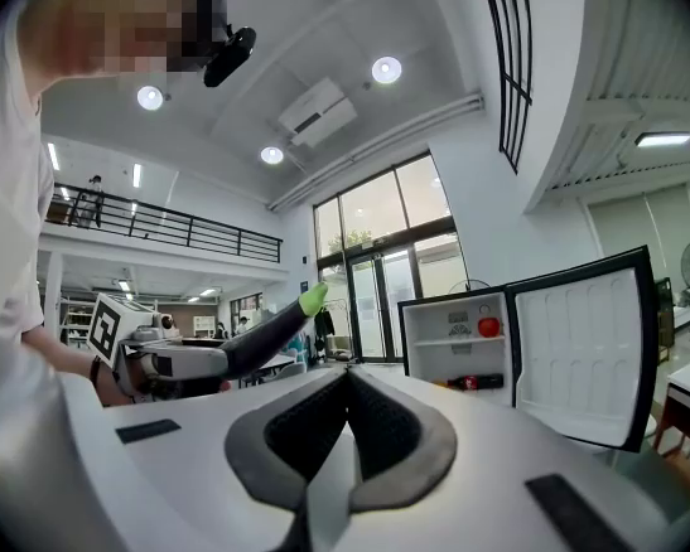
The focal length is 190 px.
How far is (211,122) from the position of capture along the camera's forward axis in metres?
2.894

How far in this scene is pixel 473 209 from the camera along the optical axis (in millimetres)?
2891

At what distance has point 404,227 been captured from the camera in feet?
12.706

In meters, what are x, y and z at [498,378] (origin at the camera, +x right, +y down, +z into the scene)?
(0.632, 0.428, 0.601)

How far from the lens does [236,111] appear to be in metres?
2.836

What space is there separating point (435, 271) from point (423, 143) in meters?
2.843

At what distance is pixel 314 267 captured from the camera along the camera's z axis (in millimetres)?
4879

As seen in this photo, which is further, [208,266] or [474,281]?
[208,266]

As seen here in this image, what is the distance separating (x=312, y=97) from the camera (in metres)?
2.855

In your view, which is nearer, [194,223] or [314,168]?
[194,223]

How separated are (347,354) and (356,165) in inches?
177.68

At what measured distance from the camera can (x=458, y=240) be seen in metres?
3.140

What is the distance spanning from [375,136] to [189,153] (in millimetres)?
4217

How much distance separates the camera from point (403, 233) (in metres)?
3.887

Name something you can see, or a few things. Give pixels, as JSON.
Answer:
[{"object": "fridge", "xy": [457, 345]}]

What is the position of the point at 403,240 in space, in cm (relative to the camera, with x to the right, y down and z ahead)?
(122.5, -76.0, 388.4)

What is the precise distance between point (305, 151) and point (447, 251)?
4.098 meters

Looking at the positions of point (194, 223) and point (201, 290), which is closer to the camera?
point (194, 223)
